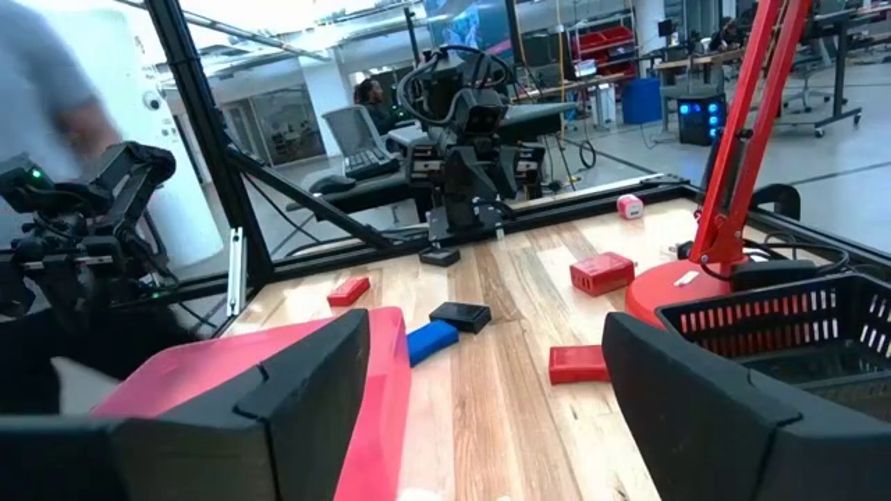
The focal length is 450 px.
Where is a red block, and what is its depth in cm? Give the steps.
Position in the image: (602, 273)
Endpoints: (572, 283), (633, 263)
Apparent size = √((633 − 572)² + (283 − 263)²) = 64 px
Physical size ≈ 7.0 cm
Distance from the camera = focal length × physical size / apparent size = 450 × 7.0 / 64 = 49.2 cm
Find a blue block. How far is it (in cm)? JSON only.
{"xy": [435, 336], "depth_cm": 46.7}
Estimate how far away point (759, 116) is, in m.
0.367
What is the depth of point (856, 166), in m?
3.233
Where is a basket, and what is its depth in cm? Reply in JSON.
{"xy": [802, 331], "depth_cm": 34.6}
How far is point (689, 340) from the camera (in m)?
0.350
